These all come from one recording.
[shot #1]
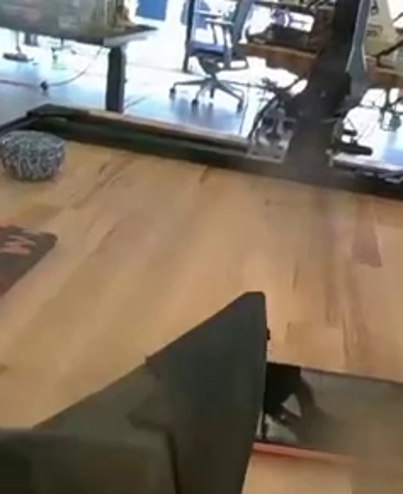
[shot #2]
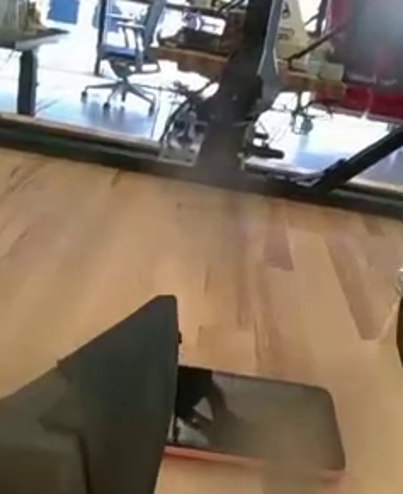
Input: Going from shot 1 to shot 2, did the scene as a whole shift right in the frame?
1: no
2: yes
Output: 1
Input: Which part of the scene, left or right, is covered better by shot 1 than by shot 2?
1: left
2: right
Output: 1
